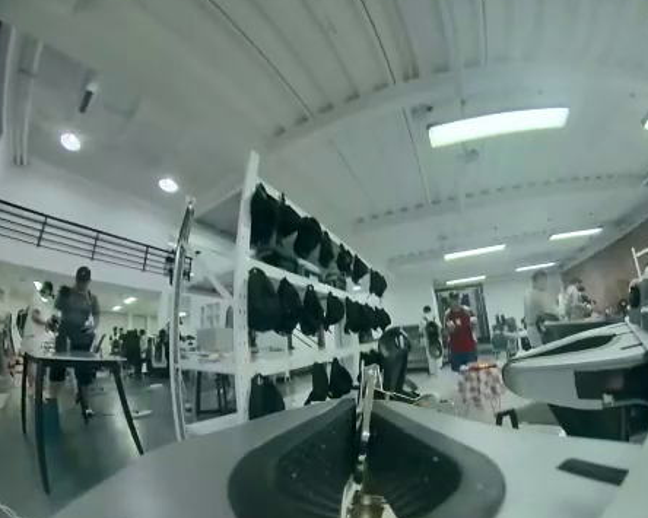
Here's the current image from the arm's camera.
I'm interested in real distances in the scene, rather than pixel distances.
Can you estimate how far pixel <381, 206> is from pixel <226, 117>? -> 2.30 metres.
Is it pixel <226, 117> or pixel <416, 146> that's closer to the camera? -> Pixel <226, 117>.
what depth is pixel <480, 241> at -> 3.91 metres.
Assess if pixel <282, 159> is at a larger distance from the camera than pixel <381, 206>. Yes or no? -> No.
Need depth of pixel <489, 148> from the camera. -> 1.97 metres.
